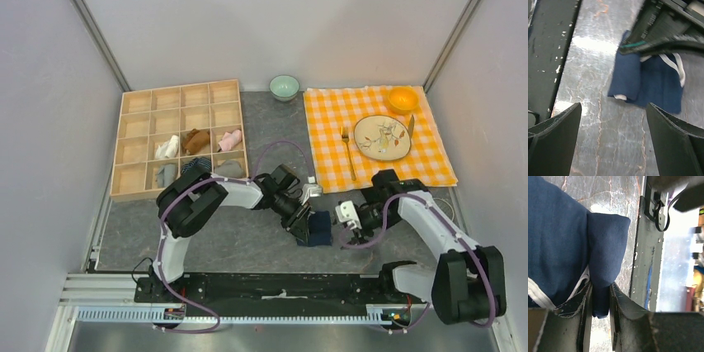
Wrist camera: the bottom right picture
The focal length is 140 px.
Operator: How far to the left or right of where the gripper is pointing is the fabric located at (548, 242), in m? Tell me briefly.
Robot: Just about 0.037m to the left.
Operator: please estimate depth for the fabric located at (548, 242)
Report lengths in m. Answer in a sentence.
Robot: I'd say 0.105m.
